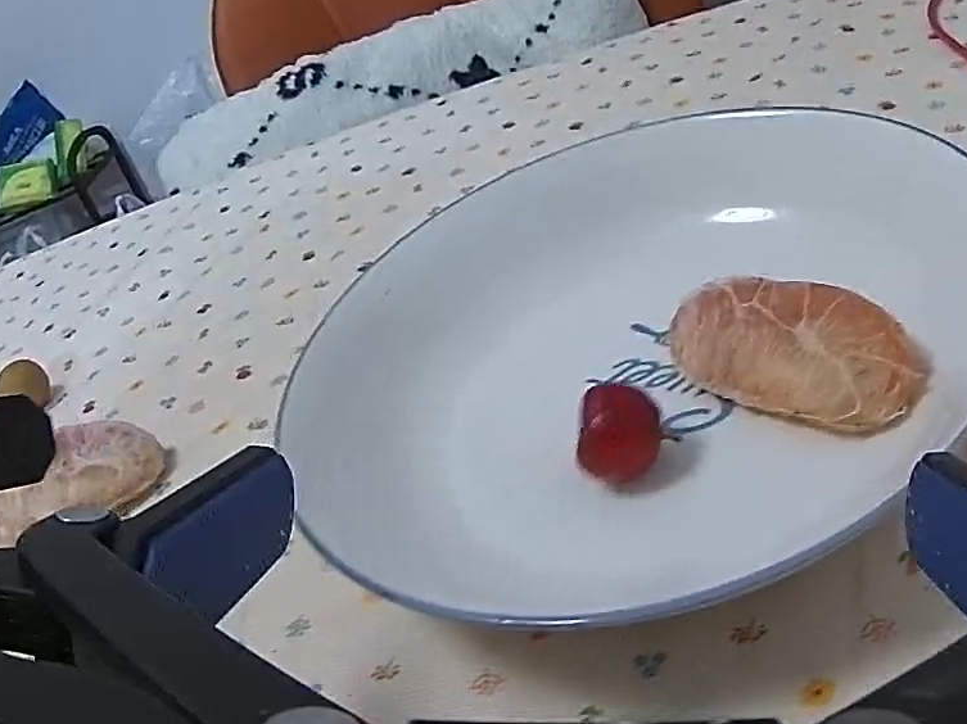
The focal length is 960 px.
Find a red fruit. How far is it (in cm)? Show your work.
Location: (620, 437)
Edge pixels: (615, 485), (625, 385)
Size in pixels = √((625 − 615)² + (485 − 385)²) = 100 px
True size ≈ 2.6 cm
Distance = focal length × true size ÷ size in pixels = 960 × 2.6 ÷ 100 = 25.0 cm
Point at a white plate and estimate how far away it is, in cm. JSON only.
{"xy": [435, 390], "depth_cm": 29.5}
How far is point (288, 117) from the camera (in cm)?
83.2
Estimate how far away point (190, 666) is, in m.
0.062
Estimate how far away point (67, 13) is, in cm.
185.2
